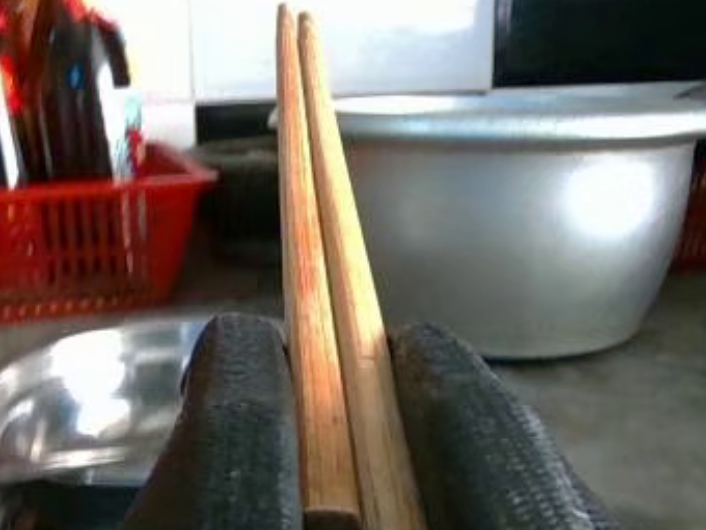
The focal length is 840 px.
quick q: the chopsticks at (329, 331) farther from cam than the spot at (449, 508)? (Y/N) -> Y.
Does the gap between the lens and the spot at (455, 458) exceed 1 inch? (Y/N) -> Y.
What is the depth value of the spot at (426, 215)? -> It's about 402 millimetres away.
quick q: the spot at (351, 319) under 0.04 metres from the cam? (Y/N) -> N.
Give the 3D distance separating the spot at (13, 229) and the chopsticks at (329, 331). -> It comes to 410 millimetres.
